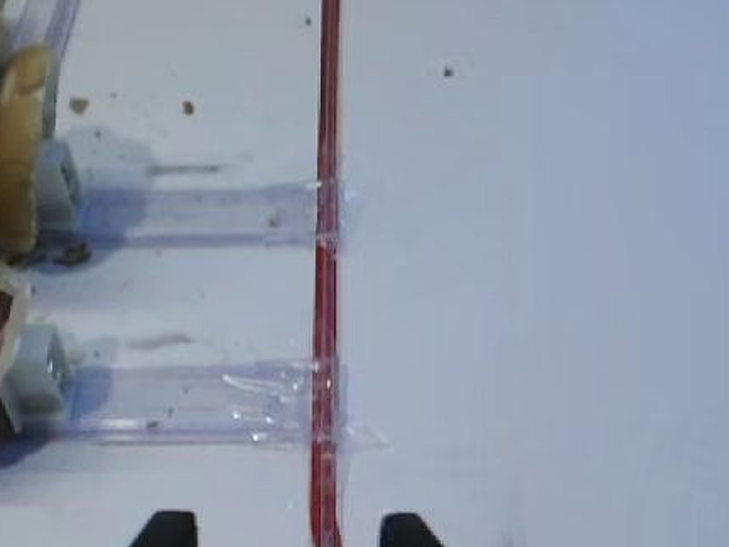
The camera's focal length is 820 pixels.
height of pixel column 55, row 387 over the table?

Around 2.7 cm.

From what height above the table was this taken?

Around 29.9 cm.

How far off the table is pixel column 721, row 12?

Around 0.0 cm.

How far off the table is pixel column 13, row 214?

Around 5.0 cm.

